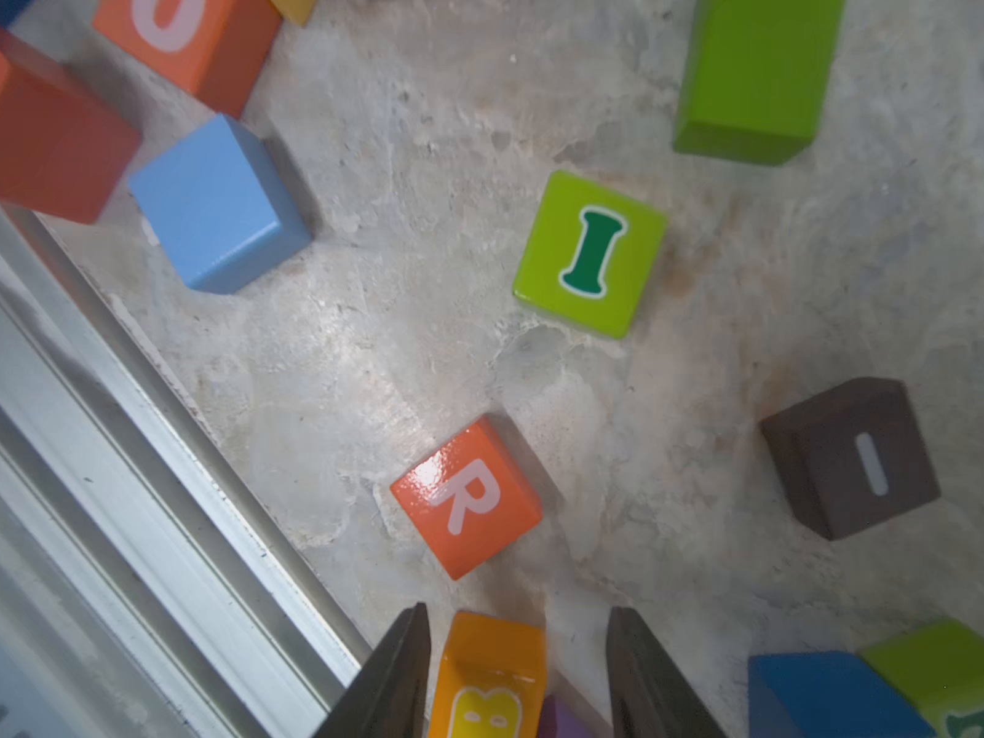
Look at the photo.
Operator: TCP to the yellow block near (492, 678), side/vertical/depth components?
Robot: 8 millimeters left; 26 millimeters down; 4 millimeters forward
